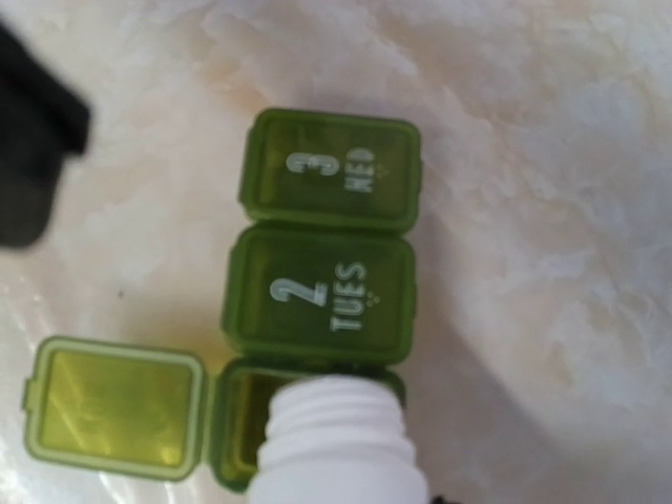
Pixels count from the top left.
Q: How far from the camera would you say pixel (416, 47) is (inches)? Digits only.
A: 6.3
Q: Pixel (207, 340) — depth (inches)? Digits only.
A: 5.3
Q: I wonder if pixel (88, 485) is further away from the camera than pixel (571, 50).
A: No
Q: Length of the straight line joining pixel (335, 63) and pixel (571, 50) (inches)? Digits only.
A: 3.1
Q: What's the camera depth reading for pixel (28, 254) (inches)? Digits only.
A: 5.6
